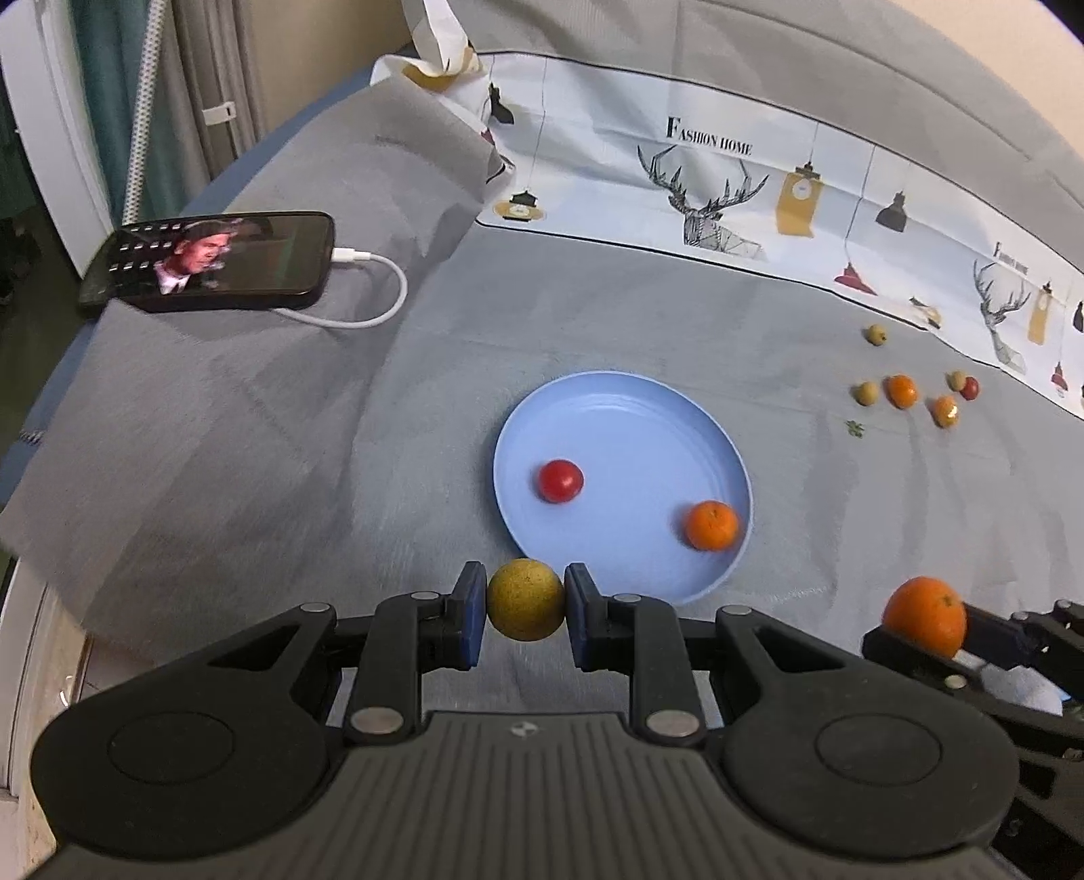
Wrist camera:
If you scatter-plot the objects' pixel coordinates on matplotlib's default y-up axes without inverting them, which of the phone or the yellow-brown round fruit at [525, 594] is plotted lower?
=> the phone
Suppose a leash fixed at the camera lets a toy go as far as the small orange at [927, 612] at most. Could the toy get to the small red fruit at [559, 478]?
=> no
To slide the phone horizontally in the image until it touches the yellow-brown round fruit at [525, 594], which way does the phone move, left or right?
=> right
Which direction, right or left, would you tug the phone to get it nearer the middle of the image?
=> right
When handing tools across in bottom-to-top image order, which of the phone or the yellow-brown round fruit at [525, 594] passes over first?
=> the yellow-brown round fruit
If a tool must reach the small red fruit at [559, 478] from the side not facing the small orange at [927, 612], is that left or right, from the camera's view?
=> left
